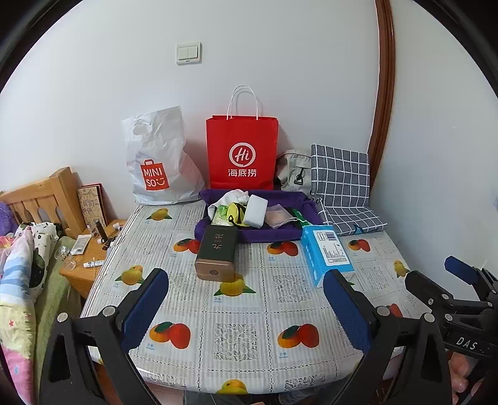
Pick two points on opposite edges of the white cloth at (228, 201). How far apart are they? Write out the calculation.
Actual size ≈ 13.7 cm
Endpoints: (208, 211), (248, 193)
Size in the image = sqrt((248 - 208)^2 + (211 - 193)^2) = 44 px
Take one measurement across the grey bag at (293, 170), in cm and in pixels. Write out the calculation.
Actual size ≈ 15.0 cm
Endpoints: (293, 149), (293, 191)
Size in the image = 191 - 149 = 42 px
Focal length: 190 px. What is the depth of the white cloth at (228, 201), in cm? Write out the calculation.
Depth = focal length * actual size / size in the image = 190 * 13.7 / 44 = 59.2 cm
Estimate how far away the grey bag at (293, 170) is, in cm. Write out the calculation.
Depth = focal length * actual size / size in the image = 190 * 15.0 / 42 = 67.9 cm
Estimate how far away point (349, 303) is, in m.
0.078
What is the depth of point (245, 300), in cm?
37.1
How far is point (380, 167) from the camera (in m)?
0.709
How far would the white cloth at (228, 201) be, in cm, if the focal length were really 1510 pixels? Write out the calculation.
Depth = focal length * actual size / size in the image = 1510 * 13.7 / 44 = 470.2 cm
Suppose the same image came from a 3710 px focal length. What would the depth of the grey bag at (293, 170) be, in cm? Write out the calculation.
Depth = focal length * actual size / size in the image = 3710 * 15.0 / 42 = 1325.0 cm
